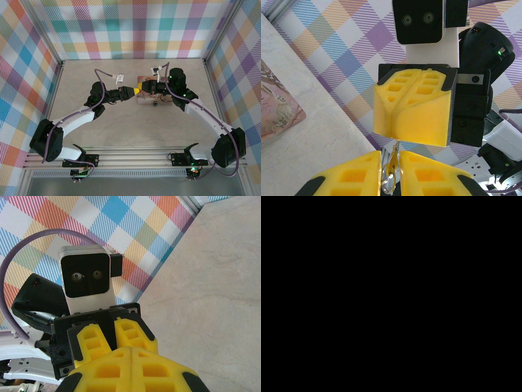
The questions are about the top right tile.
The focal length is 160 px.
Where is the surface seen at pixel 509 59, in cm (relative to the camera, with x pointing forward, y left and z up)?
(19.9, -15.1, 4.9)

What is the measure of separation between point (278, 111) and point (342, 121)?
31.7cm

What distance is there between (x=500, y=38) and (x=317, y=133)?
0.474 metres

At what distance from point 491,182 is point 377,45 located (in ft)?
1.912

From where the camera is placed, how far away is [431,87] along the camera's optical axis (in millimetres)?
96

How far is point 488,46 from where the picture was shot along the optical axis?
0.184 m

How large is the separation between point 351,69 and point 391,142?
0.383 meters

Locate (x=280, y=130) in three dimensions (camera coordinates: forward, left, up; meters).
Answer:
(0.279, 0.191, -0.056)

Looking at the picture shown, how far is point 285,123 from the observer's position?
11.63 inches

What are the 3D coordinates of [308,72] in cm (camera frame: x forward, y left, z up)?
(61.9, 31.2, 10.1)

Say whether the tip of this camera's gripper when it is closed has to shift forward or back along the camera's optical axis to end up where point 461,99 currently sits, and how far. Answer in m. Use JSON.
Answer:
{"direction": "forward", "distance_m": 0.045}

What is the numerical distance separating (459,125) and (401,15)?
0.106m

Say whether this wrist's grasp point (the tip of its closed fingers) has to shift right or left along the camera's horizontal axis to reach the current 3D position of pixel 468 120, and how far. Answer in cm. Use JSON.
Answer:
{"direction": "right", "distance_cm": 6.6}

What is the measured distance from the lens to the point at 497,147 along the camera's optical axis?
12.48 inches

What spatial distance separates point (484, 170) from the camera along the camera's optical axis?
38.3 centimetres

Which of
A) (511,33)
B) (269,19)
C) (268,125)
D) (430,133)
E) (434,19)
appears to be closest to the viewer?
(430,133)

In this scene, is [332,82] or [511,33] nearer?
[511,33]

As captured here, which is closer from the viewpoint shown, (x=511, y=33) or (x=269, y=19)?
(x=511, y=33)

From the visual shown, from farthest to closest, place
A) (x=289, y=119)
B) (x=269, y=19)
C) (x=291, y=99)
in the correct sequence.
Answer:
(x=269, y=19)
(x=291, y=99)
(x=289, y=119)

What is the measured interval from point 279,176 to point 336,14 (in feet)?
1.953

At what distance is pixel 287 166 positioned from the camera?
33.8cm

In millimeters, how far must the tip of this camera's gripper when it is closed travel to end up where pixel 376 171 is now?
26

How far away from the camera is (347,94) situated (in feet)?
2.364

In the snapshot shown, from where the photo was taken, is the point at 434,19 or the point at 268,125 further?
the point at 268,125

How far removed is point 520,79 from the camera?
0.604 metres

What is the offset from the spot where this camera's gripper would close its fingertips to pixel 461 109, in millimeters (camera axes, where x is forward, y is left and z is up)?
(46, -62, 26)

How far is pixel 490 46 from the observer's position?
18.4cm
